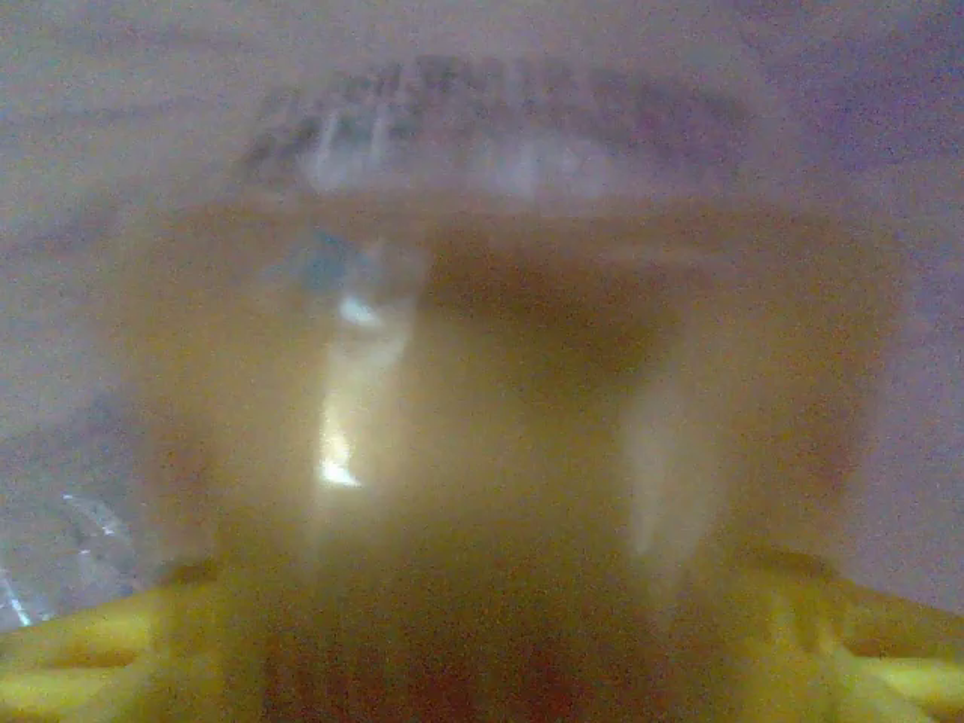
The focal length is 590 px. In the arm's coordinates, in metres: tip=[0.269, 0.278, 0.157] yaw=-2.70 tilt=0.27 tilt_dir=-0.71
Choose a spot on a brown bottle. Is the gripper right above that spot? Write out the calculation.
Brown bottle: pixel (496, 375)
Where the gripper would land: (527, 381)
Gap right in the image ≈ -0.003 m
Gap up in the image ≈ 0.025 m
Image right, in the arm's axes = (cos(yaw), sin(yaw)) = (cos(-2.70), sin(-2.70)) = (-0.904, -0.427)
Image up, in the arm's axes = (-sin(yaw), cos(yaw)) = (0.427, -0.904)
Move = gap right * image right + gap up * image up = -0.003 * (-0.904, -0.427) + 0.025 * (0.427, -0.904) = (0.013, -0.021) m
Goal = tip + move = (0.269, 0.278) + (0.013, -0.021) = (0.282, 0.257) m
Distance to move = sqrt(0.013^2 + (-0.021)^2) = 0.025 m
Lined up (within 0.02 m)? 0.025 >= 0.02, so no
